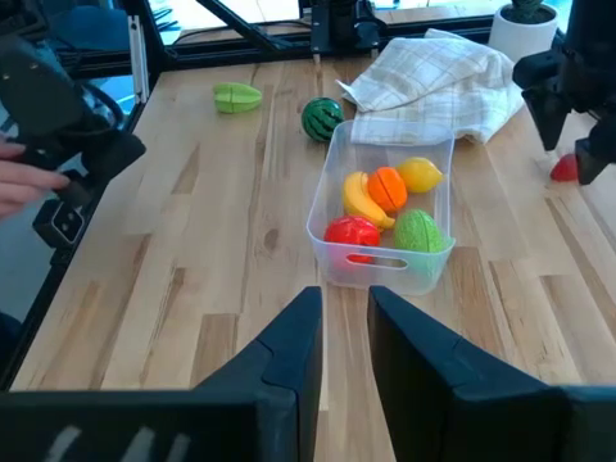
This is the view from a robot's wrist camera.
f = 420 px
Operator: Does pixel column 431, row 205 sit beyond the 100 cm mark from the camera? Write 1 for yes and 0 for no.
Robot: 0
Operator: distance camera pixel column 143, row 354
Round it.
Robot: About 41 cm from the camera.
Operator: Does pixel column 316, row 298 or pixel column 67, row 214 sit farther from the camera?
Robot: That would be pixel column 67, row 214.
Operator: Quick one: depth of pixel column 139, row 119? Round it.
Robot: Around 70 cm.
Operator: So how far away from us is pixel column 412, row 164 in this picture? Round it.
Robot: Around 50 cm.
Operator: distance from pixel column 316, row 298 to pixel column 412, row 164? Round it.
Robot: I'd say 43 cm.
